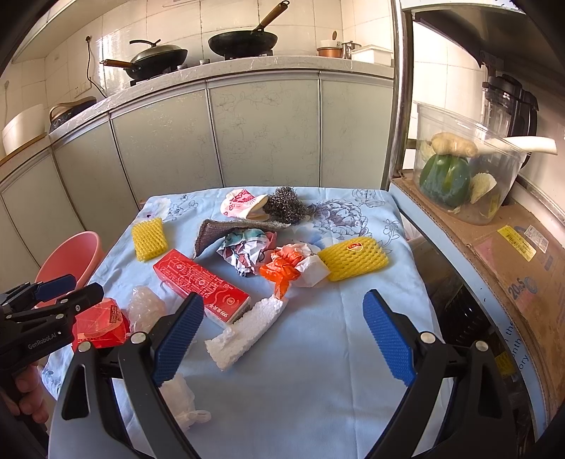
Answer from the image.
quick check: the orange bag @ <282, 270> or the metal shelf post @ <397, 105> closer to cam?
That would be the orange bag.

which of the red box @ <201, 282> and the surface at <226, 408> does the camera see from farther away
The red box @ <201, 282> is further.

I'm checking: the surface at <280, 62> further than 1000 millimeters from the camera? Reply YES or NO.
NO

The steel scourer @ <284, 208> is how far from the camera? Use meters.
About 0.322 meters from the camera.

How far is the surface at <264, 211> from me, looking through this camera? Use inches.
Roughly 12.5 inches.

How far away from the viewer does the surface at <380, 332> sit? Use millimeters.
That's 89 millimeters.

